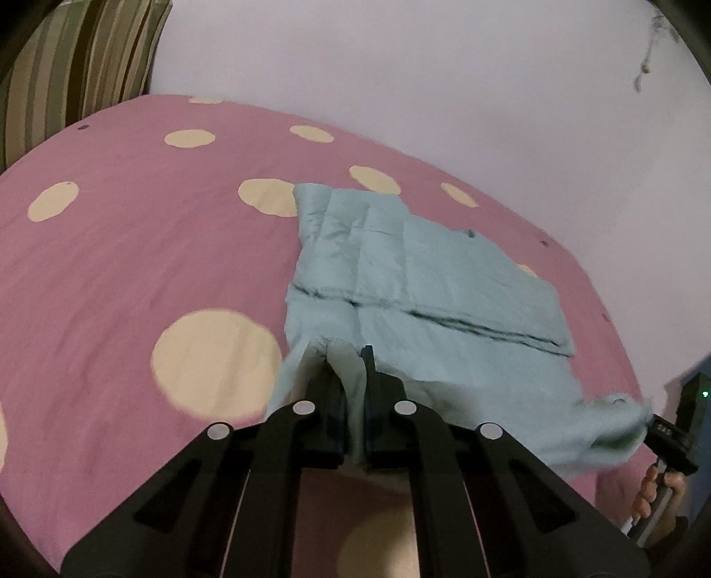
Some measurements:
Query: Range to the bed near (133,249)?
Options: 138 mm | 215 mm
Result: 215 mm
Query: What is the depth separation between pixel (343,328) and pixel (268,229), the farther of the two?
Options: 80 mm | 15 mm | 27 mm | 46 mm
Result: 80 mm
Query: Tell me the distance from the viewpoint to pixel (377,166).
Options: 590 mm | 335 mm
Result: 590 mm
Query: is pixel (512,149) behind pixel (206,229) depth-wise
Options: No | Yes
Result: Yes
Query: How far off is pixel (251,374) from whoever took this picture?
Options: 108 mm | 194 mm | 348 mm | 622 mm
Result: 194 mm
